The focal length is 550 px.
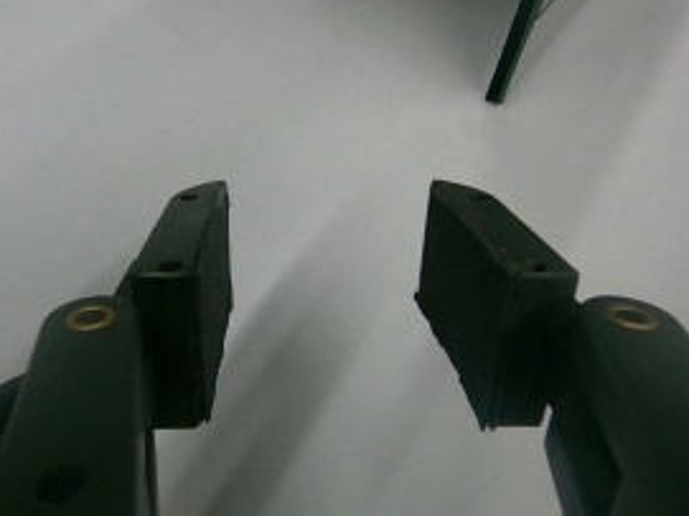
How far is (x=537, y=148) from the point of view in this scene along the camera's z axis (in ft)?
0.57

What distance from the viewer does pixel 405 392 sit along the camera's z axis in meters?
0.13

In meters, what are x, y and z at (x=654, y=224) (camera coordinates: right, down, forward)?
(0.091, -0.010, 0.172)

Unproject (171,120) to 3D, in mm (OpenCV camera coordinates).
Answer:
(-46, -36, 141)

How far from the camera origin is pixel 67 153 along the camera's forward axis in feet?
0.42

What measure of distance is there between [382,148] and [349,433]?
7.8 cm

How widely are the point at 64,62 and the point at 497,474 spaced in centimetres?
14.7

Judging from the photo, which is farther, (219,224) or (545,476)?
(545,476)

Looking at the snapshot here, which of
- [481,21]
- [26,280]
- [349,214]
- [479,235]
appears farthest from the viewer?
[481,21]

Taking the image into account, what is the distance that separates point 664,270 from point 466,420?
81 mm

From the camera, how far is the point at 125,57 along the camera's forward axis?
146mm

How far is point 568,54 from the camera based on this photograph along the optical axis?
0.20 meters

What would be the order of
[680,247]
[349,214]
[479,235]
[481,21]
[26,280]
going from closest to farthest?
[479,235], [26,280], [349,214], [680,247], [481,21]

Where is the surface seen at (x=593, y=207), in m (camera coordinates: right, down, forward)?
(0.072, -0.015, 0.168)

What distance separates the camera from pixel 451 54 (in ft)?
0.60

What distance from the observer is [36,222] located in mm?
119

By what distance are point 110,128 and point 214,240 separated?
67mm

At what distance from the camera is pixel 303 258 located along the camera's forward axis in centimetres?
13.4

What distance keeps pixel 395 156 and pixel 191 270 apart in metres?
0.09

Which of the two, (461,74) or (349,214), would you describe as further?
(461,74)

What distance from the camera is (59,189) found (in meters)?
0.12

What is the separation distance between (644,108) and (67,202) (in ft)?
0.61
